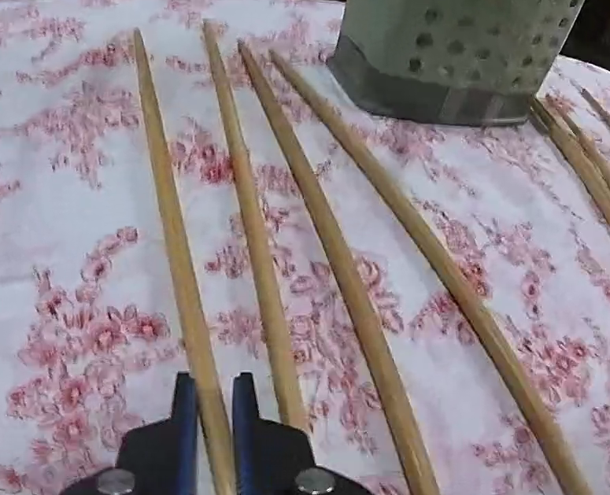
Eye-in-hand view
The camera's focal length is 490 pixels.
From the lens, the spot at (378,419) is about 5 inches away.
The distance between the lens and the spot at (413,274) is 7 inches.
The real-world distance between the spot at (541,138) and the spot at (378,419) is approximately 9 inches.
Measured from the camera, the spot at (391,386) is 5 inches away.
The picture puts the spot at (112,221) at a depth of 6 inches.
